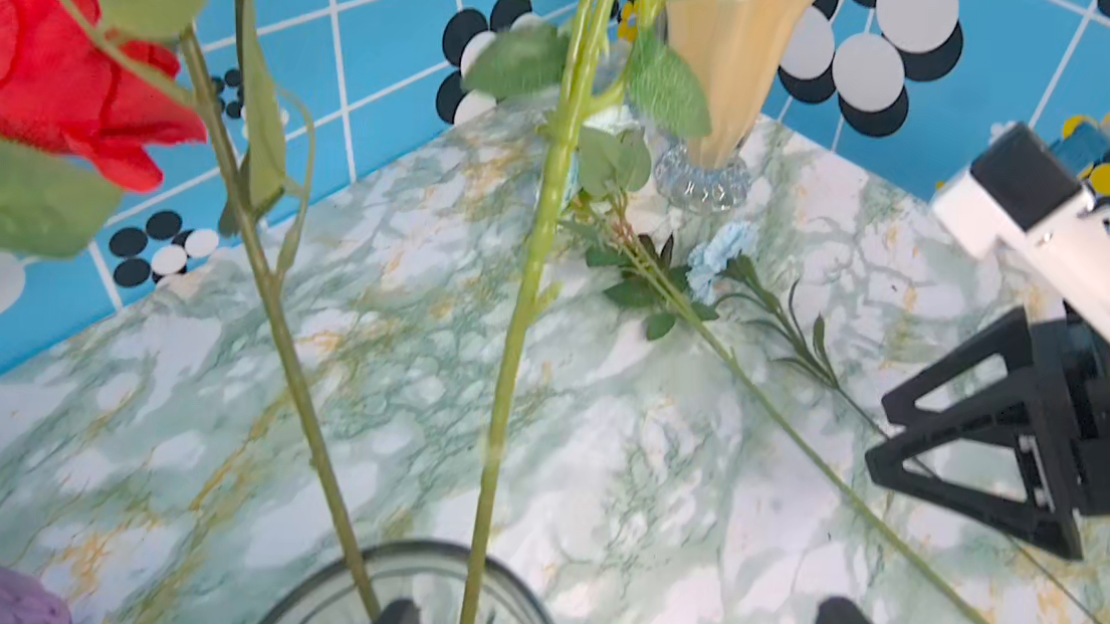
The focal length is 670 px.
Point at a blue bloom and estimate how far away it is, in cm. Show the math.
Location: (737, 236)
Edge pixels: (689, 289), (748, 222)
Apparent size = sqrt((748 - 689)^2 + (289 - 222)^2) = 89 px
Real size ≈ 6.8 cm
Distance from the camera = focal length * real size / apparent size = 670 * 6.8 / 89 = 51.2 cm
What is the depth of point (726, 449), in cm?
46.9
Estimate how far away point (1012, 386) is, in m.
0.257
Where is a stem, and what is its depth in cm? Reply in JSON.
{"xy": [677, 303], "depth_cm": 52.7}
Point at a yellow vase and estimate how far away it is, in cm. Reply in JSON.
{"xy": [730, 27], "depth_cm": 47.7}
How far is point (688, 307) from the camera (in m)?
0.533
